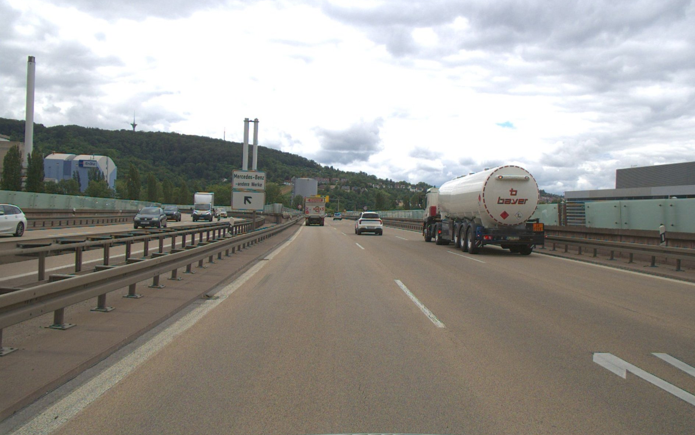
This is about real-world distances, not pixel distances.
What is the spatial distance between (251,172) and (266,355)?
2289cm

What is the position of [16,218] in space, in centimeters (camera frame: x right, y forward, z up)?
(-1474, 2661, -6)

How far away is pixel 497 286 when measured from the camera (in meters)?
13.1

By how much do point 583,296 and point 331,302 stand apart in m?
5.09

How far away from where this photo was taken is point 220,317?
8.85 meters

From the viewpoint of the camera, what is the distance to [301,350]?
6818 mm

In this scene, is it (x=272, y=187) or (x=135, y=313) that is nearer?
(x=135, y=313)

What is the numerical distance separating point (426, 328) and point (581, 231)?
783 inches

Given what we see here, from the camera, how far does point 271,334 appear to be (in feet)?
25.4

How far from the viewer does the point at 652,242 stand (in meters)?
20.2

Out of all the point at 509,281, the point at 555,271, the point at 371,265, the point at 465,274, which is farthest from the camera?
the point at 371,265

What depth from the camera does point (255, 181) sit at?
28.9 meters

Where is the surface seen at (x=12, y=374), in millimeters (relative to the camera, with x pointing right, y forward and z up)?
(-2957, 5276, -1316)

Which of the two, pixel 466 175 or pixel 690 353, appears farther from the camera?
pixel 466 175

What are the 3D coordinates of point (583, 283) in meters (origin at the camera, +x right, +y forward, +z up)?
(5.52, 13.85, -1.48)

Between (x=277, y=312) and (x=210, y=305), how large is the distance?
1.30m

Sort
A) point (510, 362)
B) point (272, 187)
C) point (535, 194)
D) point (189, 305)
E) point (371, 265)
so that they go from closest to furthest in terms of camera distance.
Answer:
point (510, 362) < point (189, 305) < point (371, 265) < point (535, 194) < point (272, 187)

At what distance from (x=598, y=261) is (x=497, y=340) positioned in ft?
47.2

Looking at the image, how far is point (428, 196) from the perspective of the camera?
35.4 meters

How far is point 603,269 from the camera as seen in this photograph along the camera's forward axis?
1746 cm

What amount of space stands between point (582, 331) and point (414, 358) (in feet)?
9.75

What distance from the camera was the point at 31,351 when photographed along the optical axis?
6.04 metres
